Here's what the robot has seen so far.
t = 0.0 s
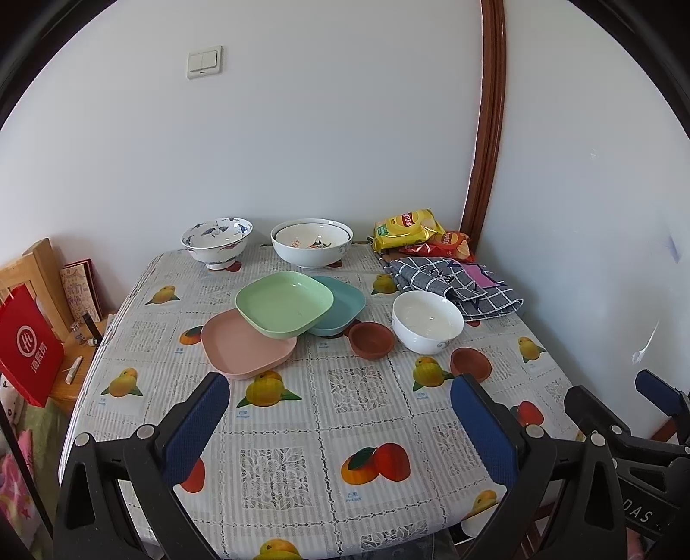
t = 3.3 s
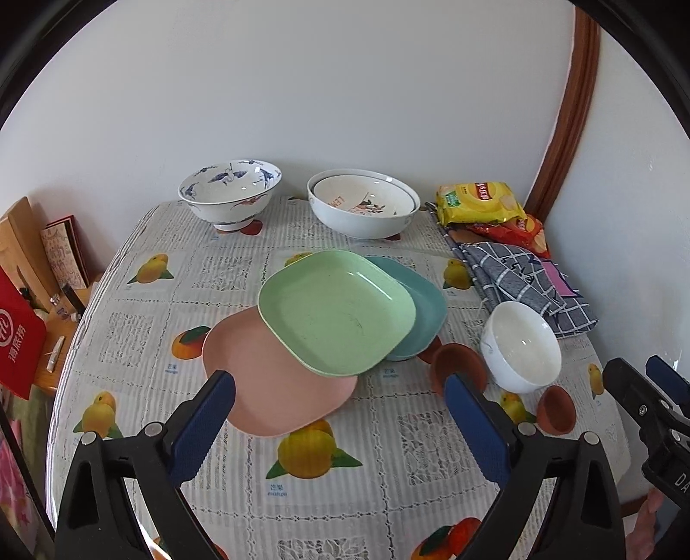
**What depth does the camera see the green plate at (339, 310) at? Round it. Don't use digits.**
twenty-nine centimetres

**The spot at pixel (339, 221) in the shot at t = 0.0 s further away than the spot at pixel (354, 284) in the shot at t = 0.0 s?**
yep

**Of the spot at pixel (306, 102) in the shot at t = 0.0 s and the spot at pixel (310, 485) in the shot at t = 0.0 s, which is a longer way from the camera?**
the spot at pixel (306, 102) in the shot at t = 0.0 s

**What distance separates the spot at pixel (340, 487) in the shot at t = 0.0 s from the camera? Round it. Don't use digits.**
twenty-four centimetres

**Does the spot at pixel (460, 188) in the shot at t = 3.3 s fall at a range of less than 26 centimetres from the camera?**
nope

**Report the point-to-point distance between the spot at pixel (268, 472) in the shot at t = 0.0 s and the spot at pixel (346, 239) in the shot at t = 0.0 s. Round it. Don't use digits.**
fifty-three centimetres

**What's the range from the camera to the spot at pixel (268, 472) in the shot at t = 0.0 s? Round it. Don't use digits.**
twenty-five centimetres

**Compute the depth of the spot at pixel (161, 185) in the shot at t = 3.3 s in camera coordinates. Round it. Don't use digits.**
forty-five centimetres

